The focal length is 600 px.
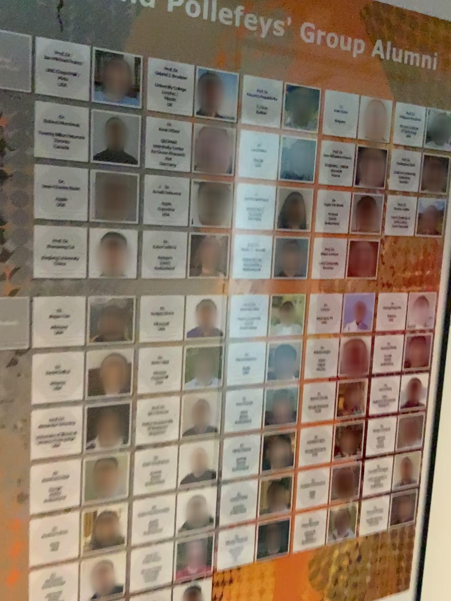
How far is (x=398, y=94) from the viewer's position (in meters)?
1.06

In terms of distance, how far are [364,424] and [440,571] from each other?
0.46 metres

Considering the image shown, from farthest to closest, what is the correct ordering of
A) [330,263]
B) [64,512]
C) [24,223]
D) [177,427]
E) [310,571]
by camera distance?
1. [310,571]
2. [330,263]
3. [177,427]
4. [64,512]
5. [24,223]

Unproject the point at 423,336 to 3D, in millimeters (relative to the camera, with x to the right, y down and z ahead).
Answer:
(384, 70, 1175)

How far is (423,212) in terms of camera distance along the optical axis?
3.69 feet

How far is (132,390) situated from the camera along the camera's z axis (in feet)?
2.95

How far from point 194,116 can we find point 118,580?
0.72 m

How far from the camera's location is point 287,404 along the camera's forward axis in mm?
1040

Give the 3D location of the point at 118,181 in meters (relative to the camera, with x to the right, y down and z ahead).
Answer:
(-0.15, -0.17, 0.85)

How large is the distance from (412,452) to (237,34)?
835 millimetres

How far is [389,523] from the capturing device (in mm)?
1194

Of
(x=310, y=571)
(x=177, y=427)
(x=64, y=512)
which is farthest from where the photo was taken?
(x=310, y=571)

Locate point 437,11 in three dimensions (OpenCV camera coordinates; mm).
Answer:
(378, -515, 1078)

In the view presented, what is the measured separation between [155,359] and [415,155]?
1.97 ft

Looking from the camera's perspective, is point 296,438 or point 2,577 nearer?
point 2,577

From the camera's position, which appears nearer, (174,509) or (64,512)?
(64,512)

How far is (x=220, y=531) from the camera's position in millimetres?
1009

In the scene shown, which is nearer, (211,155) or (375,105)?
(211,155)

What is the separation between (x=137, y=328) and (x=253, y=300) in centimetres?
20

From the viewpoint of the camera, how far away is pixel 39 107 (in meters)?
0.78

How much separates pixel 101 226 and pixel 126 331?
0.51 feet

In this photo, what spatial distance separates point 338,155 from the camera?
1017mm

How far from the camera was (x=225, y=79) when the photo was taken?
0.90m
